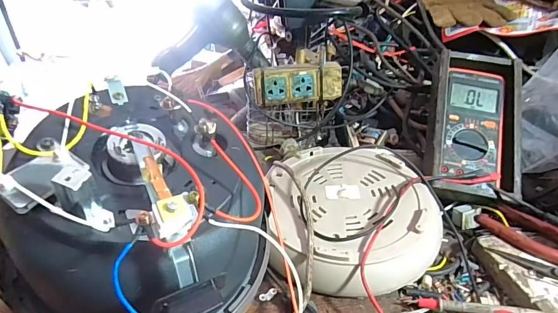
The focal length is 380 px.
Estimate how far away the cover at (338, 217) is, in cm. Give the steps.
Edge pixels: (278, 222), (442, 222)
Real size ≈ 19.5 cm
Apparent size = 442 - 278 = 164 px
Depth = focal length × real size / apparent size = 380 × 19.5 / 164 = 45.2 cm
